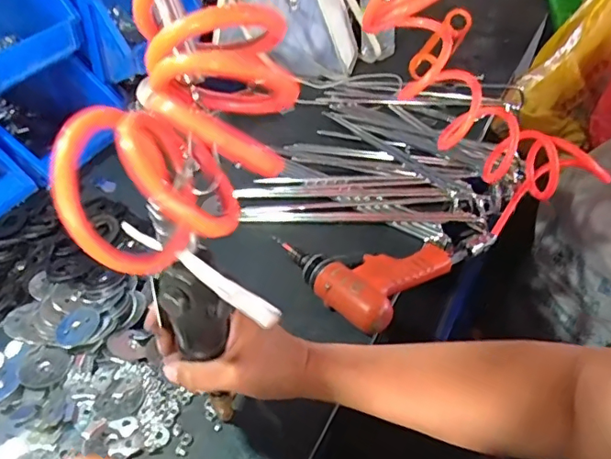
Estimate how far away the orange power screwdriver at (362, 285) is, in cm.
58.0
